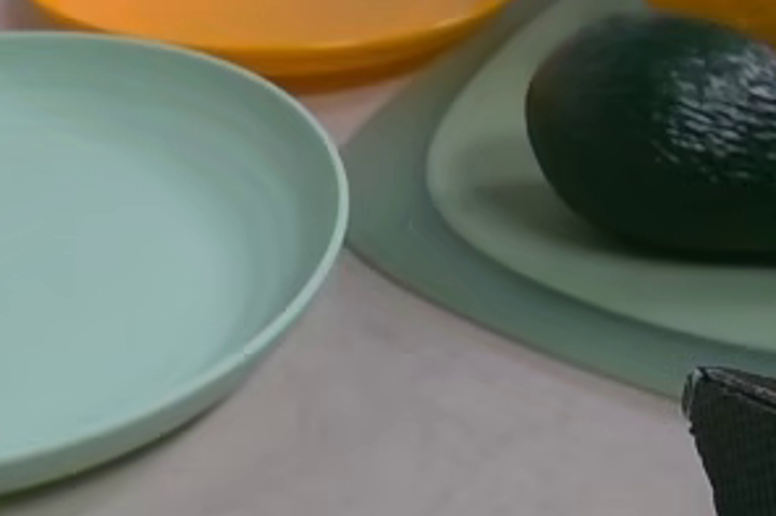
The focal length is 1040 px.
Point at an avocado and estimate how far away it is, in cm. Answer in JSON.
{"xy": [677, 129], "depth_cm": 22.9}
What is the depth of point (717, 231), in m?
0.234
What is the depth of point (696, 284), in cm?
23.8
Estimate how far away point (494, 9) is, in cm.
34.5
